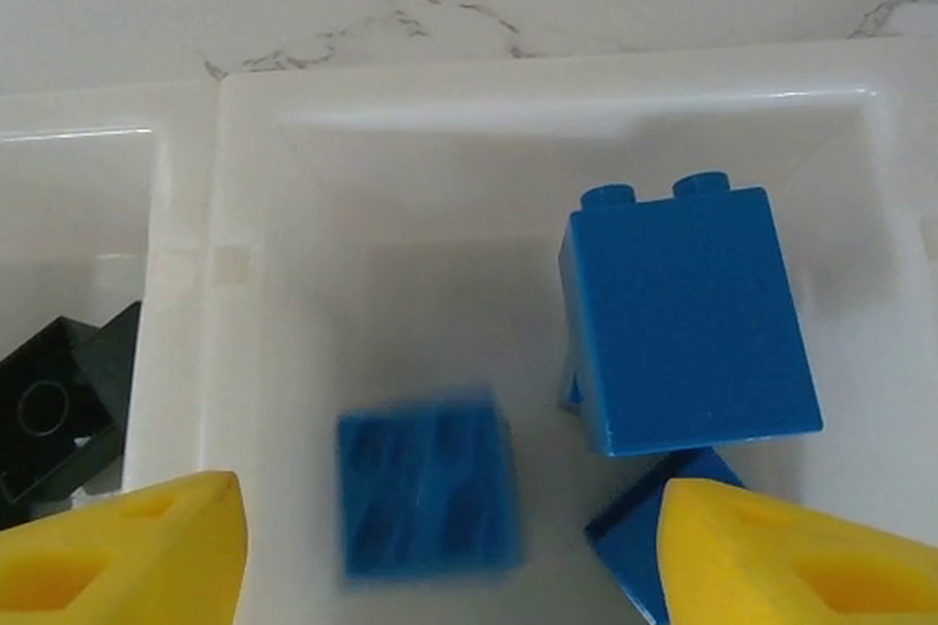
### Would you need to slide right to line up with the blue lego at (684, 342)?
Yes

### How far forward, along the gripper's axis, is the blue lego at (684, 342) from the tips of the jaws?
Roughly 2.4 centimetres

